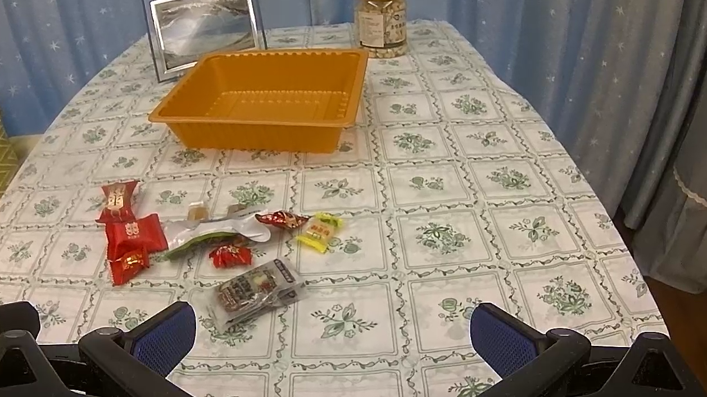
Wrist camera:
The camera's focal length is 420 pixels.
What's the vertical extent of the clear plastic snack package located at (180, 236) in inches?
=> It stands 0.9 inches high.
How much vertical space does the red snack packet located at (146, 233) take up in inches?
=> It stands 1.1 inches high.
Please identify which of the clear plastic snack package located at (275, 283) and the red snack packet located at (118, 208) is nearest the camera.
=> The clear plastic snack package is closer.
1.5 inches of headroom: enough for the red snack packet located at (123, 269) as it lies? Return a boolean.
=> True
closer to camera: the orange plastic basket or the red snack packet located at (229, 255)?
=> That's the red snack packet.
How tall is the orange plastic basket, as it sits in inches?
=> It's 2.4 inches tall.
